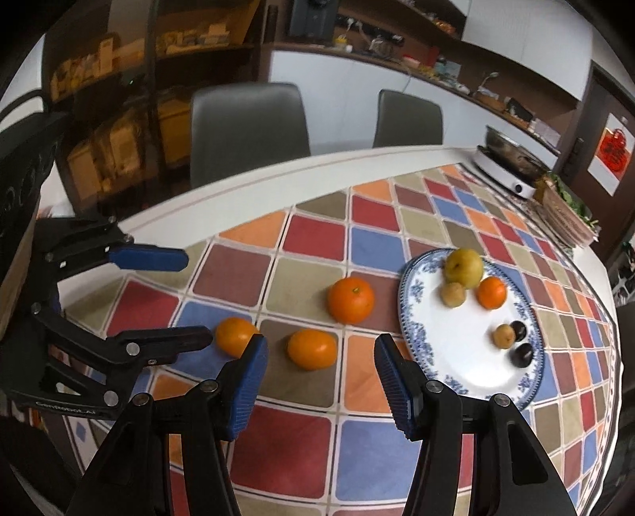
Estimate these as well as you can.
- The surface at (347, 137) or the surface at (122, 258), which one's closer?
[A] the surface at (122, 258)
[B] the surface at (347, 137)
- A
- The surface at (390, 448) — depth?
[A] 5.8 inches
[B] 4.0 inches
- A
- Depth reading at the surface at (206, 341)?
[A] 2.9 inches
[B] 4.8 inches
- B
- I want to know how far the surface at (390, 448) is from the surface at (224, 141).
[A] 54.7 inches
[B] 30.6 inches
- B
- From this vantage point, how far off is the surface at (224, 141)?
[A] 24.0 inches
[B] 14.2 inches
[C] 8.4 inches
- A
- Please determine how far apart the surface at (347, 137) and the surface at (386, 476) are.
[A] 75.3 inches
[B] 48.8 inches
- B
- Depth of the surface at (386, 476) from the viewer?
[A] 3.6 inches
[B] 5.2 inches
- B
